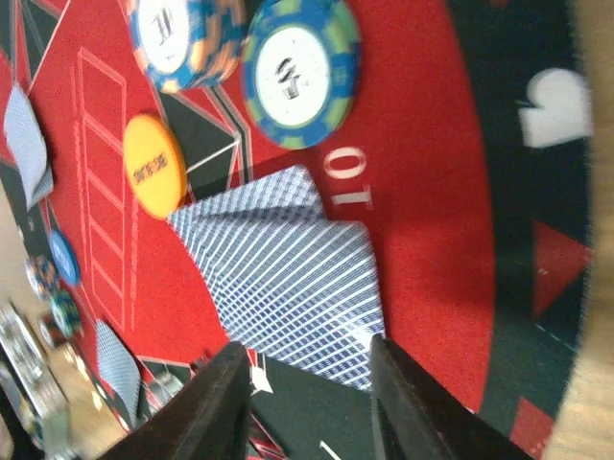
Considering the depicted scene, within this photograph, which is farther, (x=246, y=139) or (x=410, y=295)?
(x=246, y=139)

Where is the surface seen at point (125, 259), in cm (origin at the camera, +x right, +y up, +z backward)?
(-11.6, -1.7, -23.6)

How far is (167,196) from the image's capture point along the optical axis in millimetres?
172

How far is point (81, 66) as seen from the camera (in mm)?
197

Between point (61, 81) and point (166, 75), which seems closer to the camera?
point (166, 75)

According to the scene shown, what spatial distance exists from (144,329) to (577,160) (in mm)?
253

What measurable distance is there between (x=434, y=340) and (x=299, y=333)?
0.054 metres

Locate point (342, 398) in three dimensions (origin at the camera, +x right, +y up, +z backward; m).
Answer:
(0.013, -0.063, -0.141)

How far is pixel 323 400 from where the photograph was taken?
0.148 meters

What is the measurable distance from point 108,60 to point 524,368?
207 millimetres

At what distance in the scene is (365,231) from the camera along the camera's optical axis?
11.1 centimetres

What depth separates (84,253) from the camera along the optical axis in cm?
28.1

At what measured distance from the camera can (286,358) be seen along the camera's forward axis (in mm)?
155

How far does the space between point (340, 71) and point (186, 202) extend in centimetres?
10.1

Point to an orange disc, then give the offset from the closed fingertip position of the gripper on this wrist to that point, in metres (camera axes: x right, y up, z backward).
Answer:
[153,166], offset (-0.071, 0.063, -0.076)

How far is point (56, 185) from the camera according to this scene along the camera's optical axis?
0.279m

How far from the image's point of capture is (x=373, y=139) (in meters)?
0.101

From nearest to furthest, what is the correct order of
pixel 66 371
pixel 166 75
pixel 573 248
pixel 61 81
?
1. pixel 573 248
2. pixel 166 75
3. pixel 61 81
4. pixel 66 371
